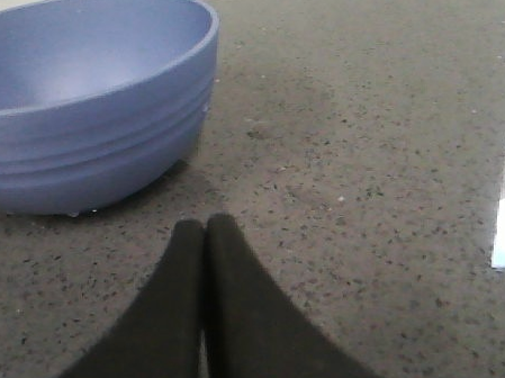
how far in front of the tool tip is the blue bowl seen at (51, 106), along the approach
7.9 centimetres forward.
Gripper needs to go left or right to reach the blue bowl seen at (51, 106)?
Looks like left.
